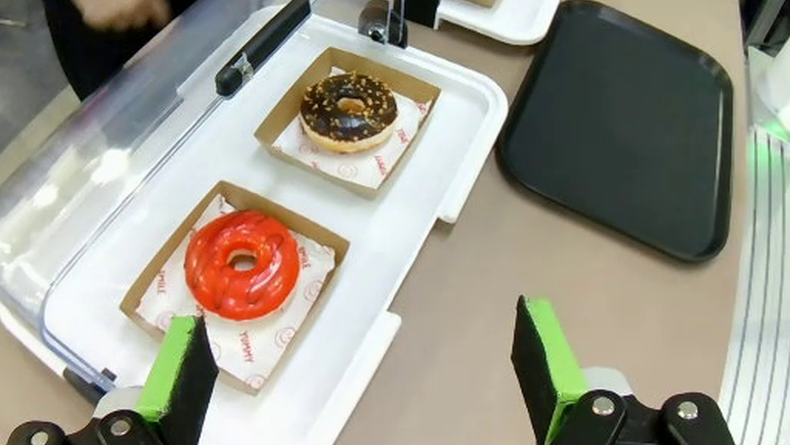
Using top-left origin pixel coordinates, which of the red-glazed donut at (x=229, y=291) or the nut donut at (x=347, y=112) has the maximum vertical coordinate?

The red-glazed donut.

Which has less clearance from the photo's top edge, the nut donut at (x=347, y=112) or the red-glazed donut at (x=229, y=291)?

The nut donut.

For the red-glazed donut at (x=229, y=291) to be deleted by the crop, which half of the frame should be trimmed off, left or right?

Left.

